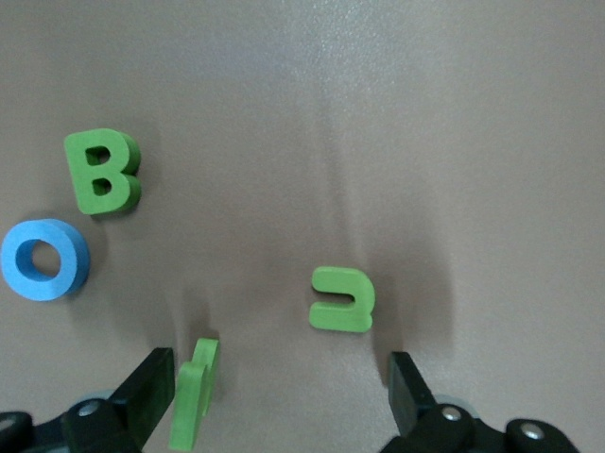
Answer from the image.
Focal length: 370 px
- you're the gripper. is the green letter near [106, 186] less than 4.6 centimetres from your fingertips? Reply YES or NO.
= NO
